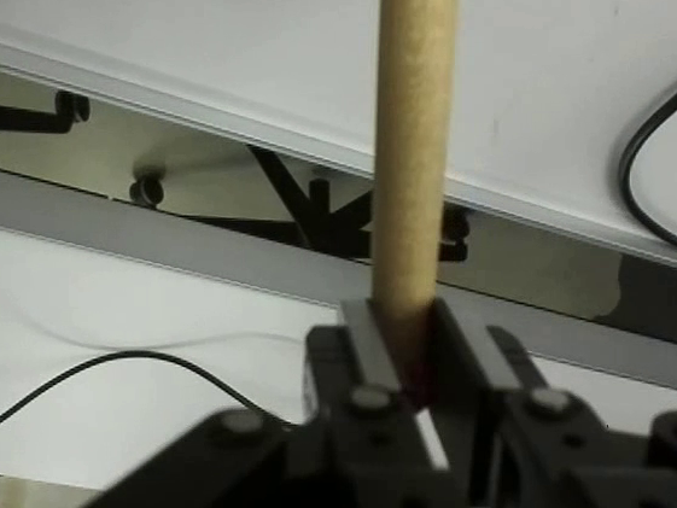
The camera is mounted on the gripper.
<question>Is the pen at (414, 103) nearer to the point the photo was taken from than the spot at pixel (512, 40)? Return a boolean.</question>
<answer>True</answer>
<question>distance from the spot at pixel (39, 69) to the pen at (414, 103)? Answer in a sentence.</question>
<answer>The straight-line distance between the spot at pixel (39, 69) and the pen at (414, 103) is 31.4 centimeters.</answer>
<question>Tell me how far it is between the spot at pixel (658, 104) and the spot at pixel (106, 56). Answer in a sentence.</question>
<answer>The spot at pixel (106, 56) lies at a distance from the spot at pixel (658, 104) of about 26.5 centimeters.</answer>
<question>What's the 3D distance the spot at pixel (290, 377) to the spot at pixel (512, 40)? Reply in plain English.</question>
<answer>Straight-line distance, the spot at pixel (290, 377) to the spot at pixel (512, 40): 44.4 centimeters.</answer>
<question>Can you tell how far the spot at pixel (512, 158) is from the camera? Answer in a sentence.</question>
<answer>The spot at pixel (512, 158) lies at roughly 48.8 centimeters from the camera.</answer>
